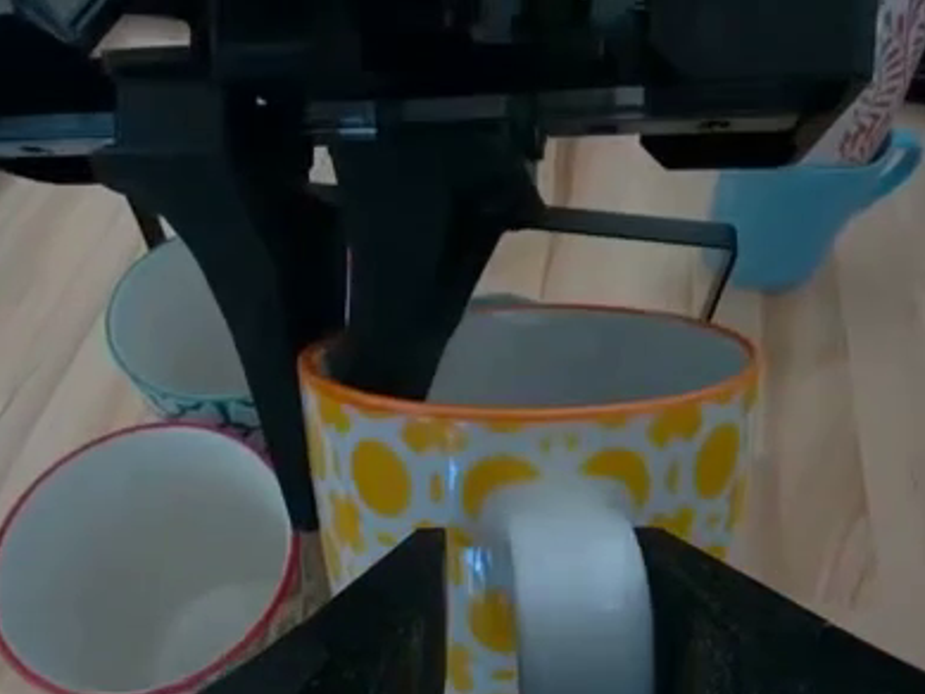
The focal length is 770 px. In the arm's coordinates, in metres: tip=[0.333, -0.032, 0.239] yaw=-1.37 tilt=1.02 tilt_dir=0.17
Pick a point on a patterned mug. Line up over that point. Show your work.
Patterned mug: at (571, 443)
Spot straight below the gripper: (550, 564)
Error right in the image ≈ 0.003 m
Error up in the image ≈ 0.014 m
Image right, in the arm's axes = (cos(yaw), sin(yaw)) = (cos(-1.37), sin(-1.37)) = (0.199, -0.980)
Image up, in the arm's axes = (-sin(yaw), cos(yaw)) = (0.980, 0.199)
Move = error right × image right + error up × image up = 0.003 × (0.199, -0.980) + 0.014 × (0.980, 0.199) = (0.014, 0.000) m
New position = tip + move = (0.333, -0.032) + (0.014, 0.000) = (0.347, -0.032) m
Distance to move = √(0.014² + 0.000²) = 0.014 m
Lined up before moving (within 0.02 m)? 0.014 < 0.02, so yes
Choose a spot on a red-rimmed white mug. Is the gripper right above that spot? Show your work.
Red-rimmed white mug: at (143, 564)
Spot straight below the gripper: (550, 564)
Error right in the image ≈ -0.119 m
Error up in the image ≈ 0.075 m
Image right, in the arm's axes = (cos(yaw), sin(yaw)) = (cos(-1.37), sin(-1.37)) = (0.199, -0.980)
Image up, in the arm's axes = (-sin(yaw), cos(yaw)) = (0.980, 0.199)
Move = error right × image right + error up × image up = -0.119 × (0.199, -0.980) + 0.075 × (0.980, 0.199) = (0.050, 0.132) m
New position = tip + move = (0.333, -0.032) + (0.050, 0.132) = (0.383, 0.100) m
Distance to move = √(0.050² + 0.132²) = 0.141 m
Lined up (within 0.02 m)? 0.141 ≥ 0.02, so no
